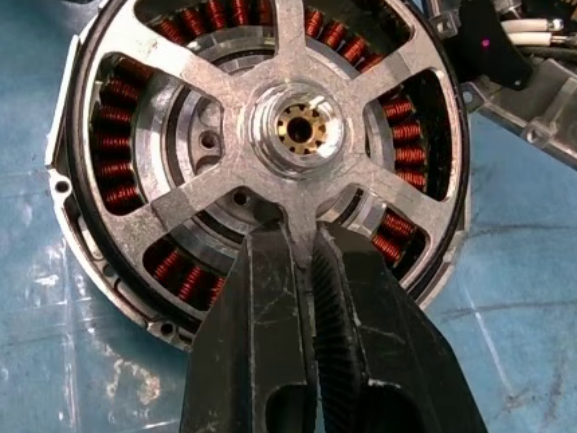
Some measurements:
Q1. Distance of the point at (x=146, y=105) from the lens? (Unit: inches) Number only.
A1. 4.2

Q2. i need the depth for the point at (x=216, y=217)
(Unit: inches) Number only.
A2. 4.1

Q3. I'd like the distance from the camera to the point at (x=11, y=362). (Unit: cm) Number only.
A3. 11.3

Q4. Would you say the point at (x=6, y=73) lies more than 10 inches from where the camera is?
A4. No.

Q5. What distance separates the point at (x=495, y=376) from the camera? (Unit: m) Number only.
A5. 0.144

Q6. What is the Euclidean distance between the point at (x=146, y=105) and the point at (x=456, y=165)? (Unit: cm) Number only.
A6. 6.5

